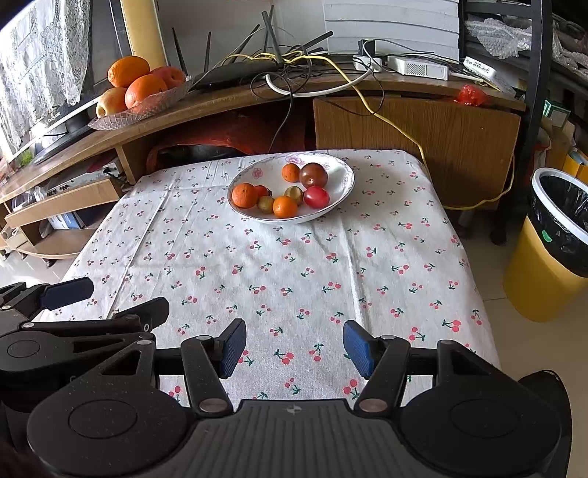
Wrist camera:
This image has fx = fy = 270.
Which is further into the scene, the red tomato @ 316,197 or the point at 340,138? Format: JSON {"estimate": "point at 340,138"}
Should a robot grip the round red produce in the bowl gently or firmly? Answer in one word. Gently
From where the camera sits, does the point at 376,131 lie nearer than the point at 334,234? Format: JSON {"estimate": false}
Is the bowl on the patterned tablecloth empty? No, it has several round fruits or vegetables in it.
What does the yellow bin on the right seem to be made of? Plastic
